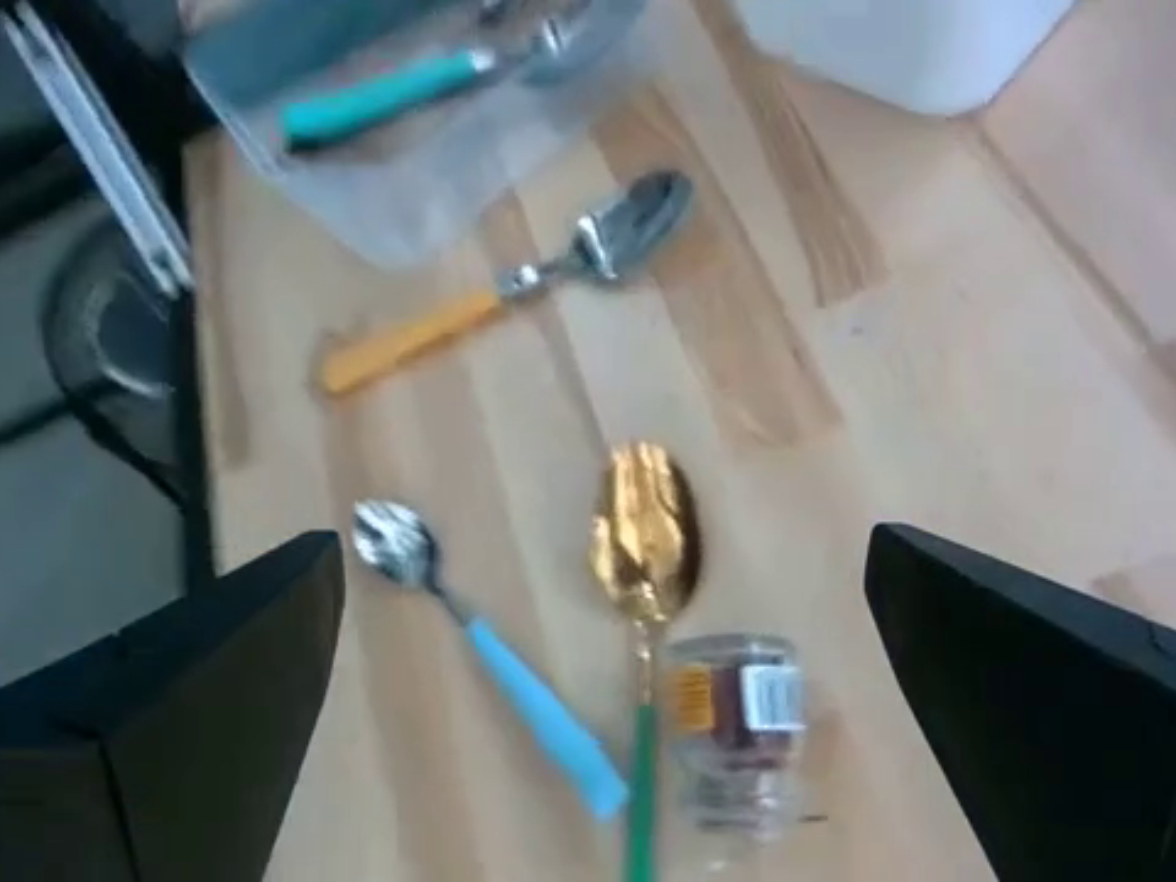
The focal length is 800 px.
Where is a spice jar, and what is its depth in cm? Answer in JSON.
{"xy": [736, 677], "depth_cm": 23.7}
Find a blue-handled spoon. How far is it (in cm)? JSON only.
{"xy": [398, 550], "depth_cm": 32.2}
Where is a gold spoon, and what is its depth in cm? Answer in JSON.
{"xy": [643, 523], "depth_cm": 27.9}
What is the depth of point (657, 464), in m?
0.278
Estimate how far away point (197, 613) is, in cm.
7.9
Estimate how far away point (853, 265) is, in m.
0.316
